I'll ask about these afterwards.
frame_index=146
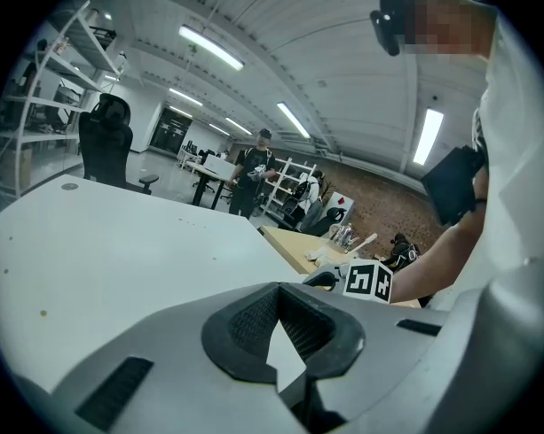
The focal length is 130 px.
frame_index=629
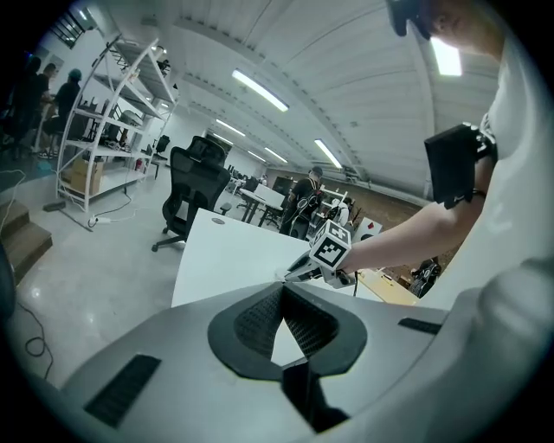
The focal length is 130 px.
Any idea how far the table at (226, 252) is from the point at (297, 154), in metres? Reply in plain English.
5.3 metres

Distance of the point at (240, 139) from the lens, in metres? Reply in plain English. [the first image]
The point at (240, 139) sits about 5.0 metres away.

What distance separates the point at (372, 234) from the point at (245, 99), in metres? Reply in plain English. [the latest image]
Close to 4.8 metres.

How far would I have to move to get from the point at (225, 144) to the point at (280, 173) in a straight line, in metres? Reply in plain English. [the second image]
approx 2.7 metres

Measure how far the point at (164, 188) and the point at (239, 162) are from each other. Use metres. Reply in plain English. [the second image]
Straight line: 3.5 metres.

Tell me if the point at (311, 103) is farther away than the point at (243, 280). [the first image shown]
yes

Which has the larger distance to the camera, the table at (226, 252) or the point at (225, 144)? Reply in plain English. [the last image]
Looks like the point at (225, 144).

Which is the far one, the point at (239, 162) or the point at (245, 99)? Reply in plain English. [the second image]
Farther: the point at (239, 162)

